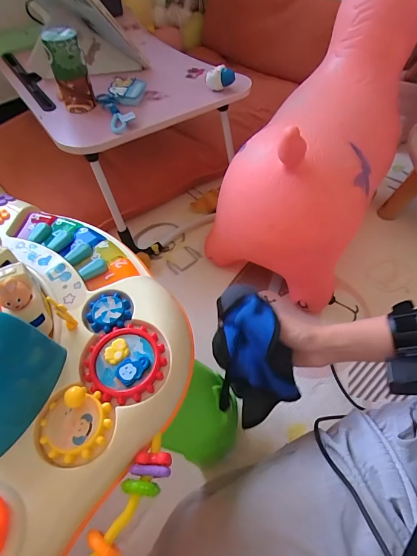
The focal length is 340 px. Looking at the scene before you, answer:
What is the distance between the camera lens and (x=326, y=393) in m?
0.550

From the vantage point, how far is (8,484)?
0.742 ft

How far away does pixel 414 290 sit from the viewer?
2.231 feet

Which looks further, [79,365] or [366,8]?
[366,8]

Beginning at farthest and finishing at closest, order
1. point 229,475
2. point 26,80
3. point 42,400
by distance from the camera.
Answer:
point 26,80 → point 229,475 → point 42,400

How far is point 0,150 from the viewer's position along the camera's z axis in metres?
0.789

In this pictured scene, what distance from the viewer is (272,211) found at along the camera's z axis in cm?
49.2

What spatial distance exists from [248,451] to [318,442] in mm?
152

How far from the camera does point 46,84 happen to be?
658 mm

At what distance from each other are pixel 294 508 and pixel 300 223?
356 mm

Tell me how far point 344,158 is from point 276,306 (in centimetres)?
28.7

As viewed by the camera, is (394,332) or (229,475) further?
(229,475)

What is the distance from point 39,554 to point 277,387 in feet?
0.884

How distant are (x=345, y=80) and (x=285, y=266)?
39.5 cm

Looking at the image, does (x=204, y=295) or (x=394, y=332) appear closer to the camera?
(x=394, y=332)

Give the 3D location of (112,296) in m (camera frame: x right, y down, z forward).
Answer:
(-0.090, 0.017, 0.313)

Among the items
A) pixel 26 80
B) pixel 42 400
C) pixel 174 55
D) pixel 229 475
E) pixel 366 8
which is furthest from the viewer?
pixel 174 55

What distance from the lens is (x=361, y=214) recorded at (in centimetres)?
53.0

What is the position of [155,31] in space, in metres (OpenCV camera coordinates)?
(-0.173, -0.796, 1.087)

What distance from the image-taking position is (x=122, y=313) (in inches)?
11.91

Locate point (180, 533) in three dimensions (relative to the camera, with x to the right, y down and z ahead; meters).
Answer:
(-0.032, 0.289, 0.380)

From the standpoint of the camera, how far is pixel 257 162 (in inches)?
20.32

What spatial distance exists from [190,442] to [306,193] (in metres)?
0.363
